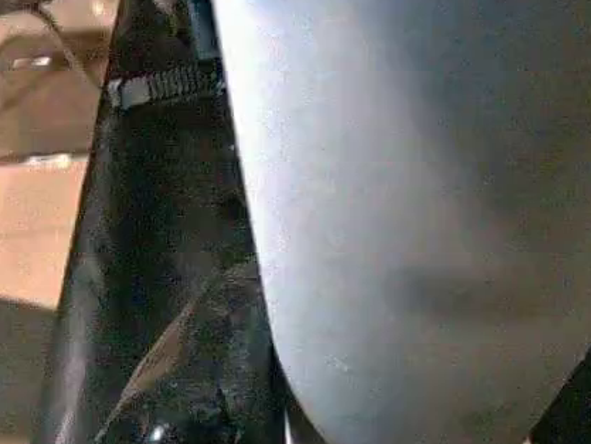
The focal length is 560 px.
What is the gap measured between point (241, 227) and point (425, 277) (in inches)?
6.57

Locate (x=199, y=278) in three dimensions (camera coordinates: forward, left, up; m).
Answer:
(0.206, 0.034, -0.020)

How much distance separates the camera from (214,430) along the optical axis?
65mm

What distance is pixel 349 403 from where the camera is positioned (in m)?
0.07

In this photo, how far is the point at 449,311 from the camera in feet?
0.19

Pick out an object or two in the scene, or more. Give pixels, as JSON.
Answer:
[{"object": "upright leg", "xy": [472, 149]}]

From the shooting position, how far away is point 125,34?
305mm

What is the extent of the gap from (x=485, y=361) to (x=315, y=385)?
0.02m

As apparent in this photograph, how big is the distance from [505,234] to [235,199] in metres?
0.18

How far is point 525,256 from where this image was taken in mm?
52

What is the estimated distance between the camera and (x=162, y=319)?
0.20 meters

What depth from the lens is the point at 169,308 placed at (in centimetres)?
20.1

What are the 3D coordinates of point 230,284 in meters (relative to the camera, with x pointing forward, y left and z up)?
(0.084, 0.009, -0.009)

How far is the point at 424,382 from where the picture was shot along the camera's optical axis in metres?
0.07
